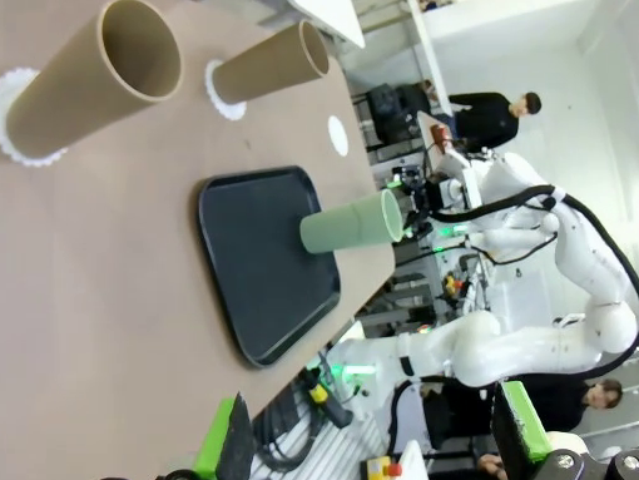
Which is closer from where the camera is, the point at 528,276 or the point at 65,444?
the point at 65,444

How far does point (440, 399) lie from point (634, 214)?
129.11 inches

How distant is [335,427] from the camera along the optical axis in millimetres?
1032

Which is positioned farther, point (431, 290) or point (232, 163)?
point (431, 290)

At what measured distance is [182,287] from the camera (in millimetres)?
505

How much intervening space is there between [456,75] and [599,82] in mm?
1684

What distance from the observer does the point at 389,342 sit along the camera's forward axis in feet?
3.609

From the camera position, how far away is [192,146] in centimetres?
57.1

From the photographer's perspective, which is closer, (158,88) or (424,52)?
(158,88)

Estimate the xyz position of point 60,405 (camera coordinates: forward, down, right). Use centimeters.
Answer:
(33.0, 14.0, -22.3)

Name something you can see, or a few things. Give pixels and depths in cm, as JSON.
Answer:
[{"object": "small white disc", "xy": [338, 135], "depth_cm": 105.6}]

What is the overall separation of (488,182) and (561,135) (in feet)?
14.988

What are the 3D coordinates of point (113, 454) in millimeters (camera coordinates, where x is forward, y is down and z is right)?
(362, 197, -194)

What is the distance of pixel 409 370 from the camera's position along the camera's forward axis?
41.99 inches

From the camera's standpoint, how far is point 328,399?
0.953 m

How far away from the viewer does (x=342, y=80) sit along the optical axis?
1.162m

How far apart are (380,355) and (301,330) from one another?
44.0cm

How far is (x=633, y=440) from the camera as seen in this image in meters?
3.082
